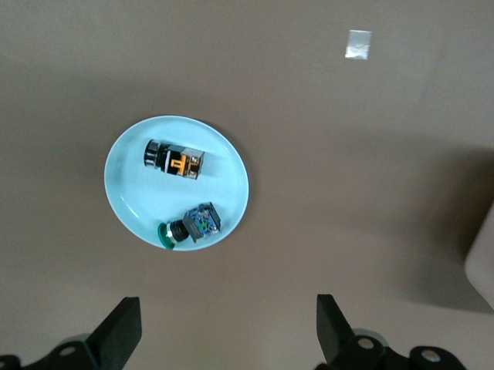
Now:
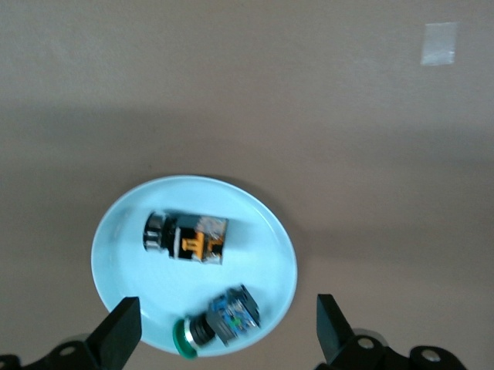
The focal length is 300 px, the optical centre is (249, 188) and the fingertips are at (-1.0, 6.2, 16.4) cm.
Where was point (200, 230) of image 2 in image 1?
[184, 154]
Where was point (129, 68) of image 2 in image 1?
[144, 35]
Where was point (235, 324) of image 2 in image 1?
[202, 226]
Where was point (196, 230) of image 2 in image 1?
[181, 154]
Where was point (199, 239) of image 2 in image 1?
[183, 160]
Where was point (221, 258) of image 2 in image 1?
[196, 176]
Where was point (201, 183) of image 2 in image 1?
[188, 123]
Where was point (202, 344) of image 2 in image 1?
[178, 239]
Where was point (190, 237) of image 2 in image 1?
[176, 159]
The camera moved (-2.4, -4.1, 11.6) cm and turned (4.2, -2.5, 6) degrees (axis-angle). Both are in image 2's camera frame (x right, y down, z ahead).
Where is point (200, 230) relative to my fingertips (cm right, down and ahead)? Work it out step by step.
Same point in image 1: (184, 154)
Lens distortion: small
Corrected for the turn = (184, 154) rotated by (-4.2, 2.5, -6) degrees = (196, 182)
Disparity in y = 182 - 230 = -48 px
Pixels from centre = 182 - 188 = -6 px
Depth = (focal length * move down - pixels from centre * move ahead) / disparity = (300 * (-4.1) - (-6) * 11.6) / (-48) = (-1230 - (-69.6)) / (-48) = -1160.4 / (-48) = 24.2 cm
Right of the camera = (x - centre x) * depth / focal length = (200 - 249) * 24.2 / 300 = -4.0 cm
Down from the camera = (y - centre y) * depth / focal length = (230 - 188) * 24.2 / 300 = 3.4 cm
Offset = (right, down, depth) - fingertips = (-4.0, 3.4, 24.2) - (-1.0, 6.2, 16.4) = (-3.0, -2.8, 7.8) cm
Between the fingers? no
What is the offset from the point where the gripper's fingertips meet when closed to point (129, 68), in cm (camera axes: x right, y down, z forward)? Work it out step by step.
Same point in image 1: (144, 35)
Lens distortion: small
Corrected for the turn = (144, 35) rotated by (-4.2, 2.5, -6) degrees = (148, 74)
Disparity in x = 148 - 129 = 19 px
Pixels from centre = 148 - 249 = -101 px
Depth = (focal length * move right - pixels from centre * move ahead) / disparity = (300 * (-2.4) - (-101) * 11.6) / 19 = (-720 - (-1171.6)) / 19 = 451.6 / 19 = 23.8 cm
Right of the camera: about -9.6 cm
Down from the camera: about -9.6 cm
Offset = (right, down, depth) - fingertips = (-9.6, -9.6, 23.8) - (-1.0, 6.2, 16.4) = (-8.6, -15.8, 7.4) cm
Between the fingers? no
